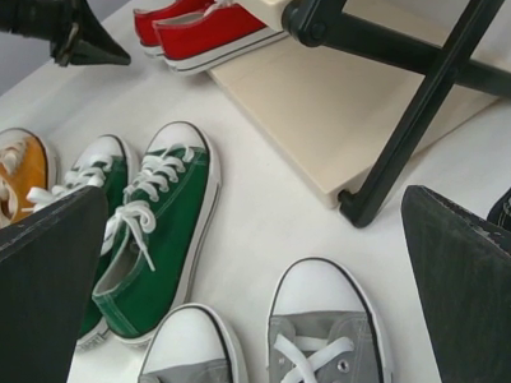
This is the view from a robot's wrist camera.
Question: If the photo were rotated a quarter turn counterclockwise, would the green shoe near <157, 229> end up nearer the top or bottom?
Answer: Bottom

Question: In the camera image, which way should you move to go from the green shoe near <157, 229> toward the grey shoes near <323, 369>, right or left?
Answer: Right

